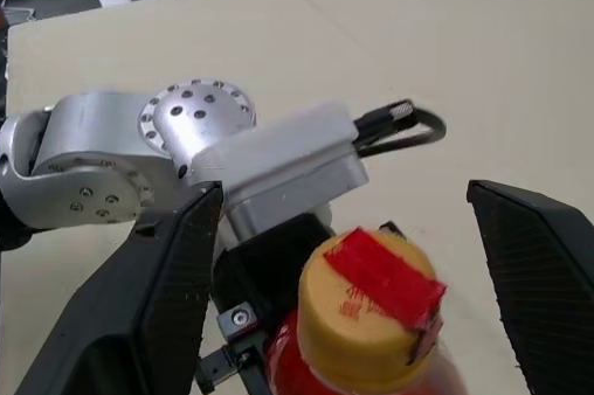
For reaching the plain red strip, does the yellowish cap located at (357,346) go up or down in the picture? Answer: up
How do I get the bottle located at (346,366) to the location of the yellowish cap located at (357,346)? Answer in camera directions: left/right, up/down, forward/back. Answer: 0.1 in right, 0.2 in up, 0.1 in back
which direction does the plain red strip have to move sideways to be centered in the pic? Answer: left
